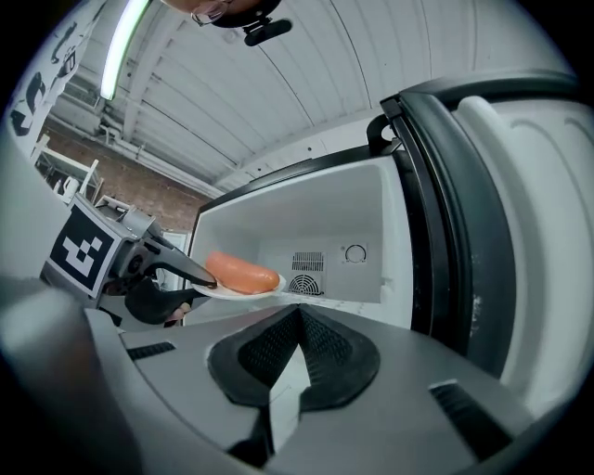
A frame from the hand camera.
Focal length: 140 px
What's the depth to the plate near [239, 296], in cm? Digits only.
14.9
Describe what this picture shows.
A fisheye view from a gripper shows an open white-lined box with a dark rim, with another gripper holding a white dish with a long rounded item on it.
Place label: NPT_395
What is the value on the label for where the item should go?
NPT_395
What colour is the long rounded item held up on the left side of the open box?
Orange
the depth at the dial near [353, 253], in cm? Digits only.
29.8
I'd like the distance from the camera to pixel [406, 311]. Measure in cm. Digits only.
7.7
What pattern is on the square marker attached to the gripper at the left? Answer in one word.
Checkered
